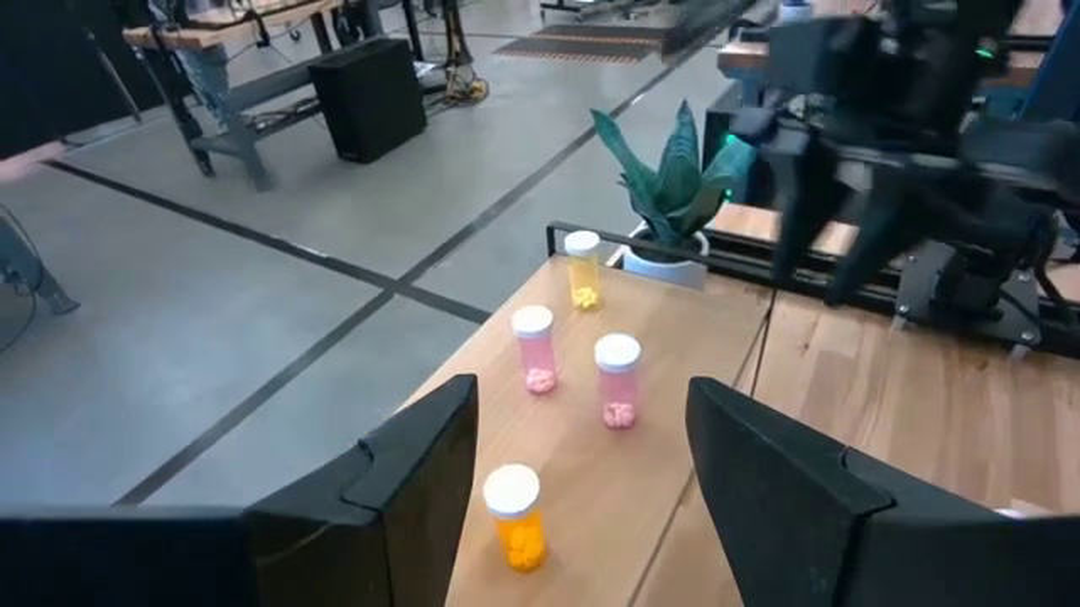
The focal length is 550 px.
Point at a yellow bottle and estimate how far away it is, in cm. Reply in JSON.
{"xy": [512, 486], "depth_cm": 25.8}
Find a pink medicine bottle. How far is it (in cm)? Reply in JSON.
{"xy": [534, 319], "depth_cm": 35.2}
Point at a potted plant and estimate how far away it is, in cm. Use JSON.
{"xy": [677, 193], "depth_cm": 56.6}
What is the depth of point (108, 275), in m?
2.589
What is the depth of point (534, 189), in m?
2.844
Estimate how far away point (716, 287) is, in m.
0.692
